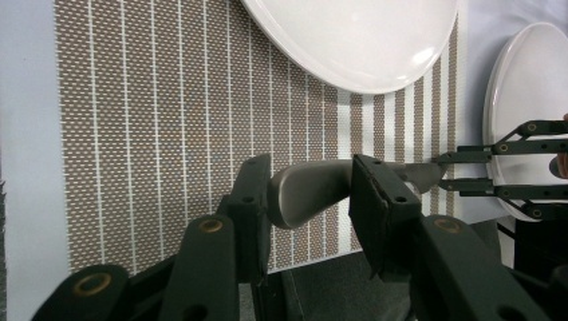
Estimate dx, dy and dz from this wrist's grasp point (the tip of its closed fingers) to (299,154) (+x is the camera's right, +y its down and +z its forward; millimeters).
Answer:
(0, -11, 73)

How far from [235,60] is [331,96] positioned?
0.070 metres

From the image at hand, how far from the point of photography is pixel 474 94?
10.93 inches

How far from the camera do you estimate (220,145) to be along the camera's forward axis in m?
0.162

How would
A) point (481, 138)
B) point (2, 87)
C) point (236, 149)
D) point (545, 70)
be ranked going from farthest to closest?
point (545, 70) → point (481, 138) → point (236, 149) → point (2, 87)

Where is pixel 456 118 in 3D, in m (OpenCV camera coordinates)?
(0.158, -0.039, 0.265)

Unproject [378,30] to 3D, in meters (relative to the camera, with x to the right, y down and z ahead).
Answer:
(0.068, -0.095, 0.209)

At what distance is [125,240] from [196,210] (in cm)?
3.6

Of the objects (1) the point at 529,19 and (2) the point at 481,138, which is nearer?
(2) the point at 481,138

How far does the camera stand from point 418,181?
0.686 feet

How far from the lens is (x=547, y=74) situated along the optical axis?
322 millimetres

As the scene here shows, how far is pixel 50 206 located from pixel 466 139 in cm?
31.7

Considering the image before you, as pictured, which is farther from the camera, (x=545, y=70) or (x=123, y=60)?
(x=545, y=70)

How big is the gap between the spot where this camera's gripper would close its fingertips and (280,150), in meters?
0.069

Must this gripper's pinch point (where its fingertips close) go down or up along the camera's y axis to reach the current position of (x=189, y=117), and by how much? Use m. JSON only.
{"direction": "up", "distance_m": 0.030}

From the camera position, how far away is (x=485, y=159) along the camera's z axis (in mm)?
229

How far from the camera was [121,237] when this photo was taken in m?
0.140

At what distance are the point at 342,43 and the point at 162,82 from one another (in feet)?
0.385

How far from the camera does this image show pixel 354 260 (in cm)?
35.4

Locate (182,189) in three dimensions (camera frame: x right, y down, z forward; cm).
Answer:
(-5.4, 1.5, 15.3)

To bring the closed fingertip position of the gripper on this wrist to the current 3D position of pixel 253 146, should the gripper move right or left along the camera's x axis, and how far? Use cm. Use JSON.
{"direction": "left", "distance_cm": 2.8}

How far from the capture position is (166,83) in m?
0.147

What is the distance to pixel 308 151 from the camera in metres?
0.190

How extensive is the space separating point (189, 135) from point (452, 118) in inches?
9.10

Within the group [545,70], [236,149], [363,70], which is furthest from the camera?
[545,70]

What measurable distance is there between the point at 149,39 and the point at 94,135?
5.4cm
